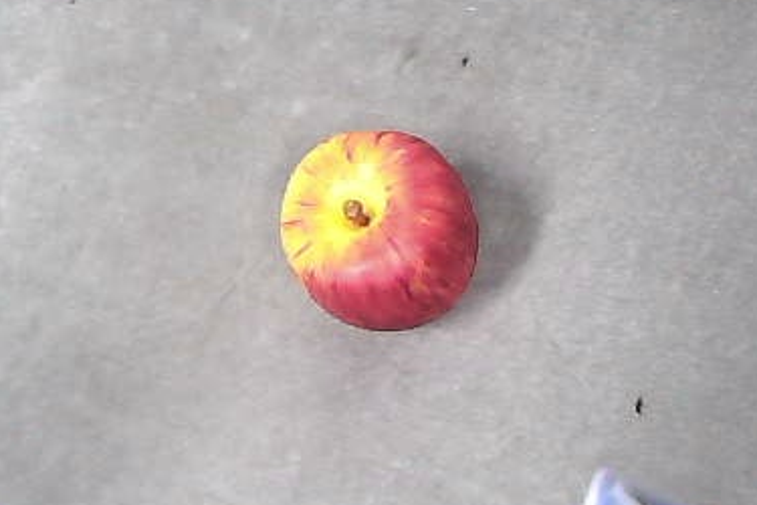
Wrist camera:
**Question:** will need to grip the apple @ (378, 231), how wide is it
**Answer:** 7 cm

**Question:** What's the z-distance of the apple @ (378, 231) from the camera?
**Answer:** 31 cm

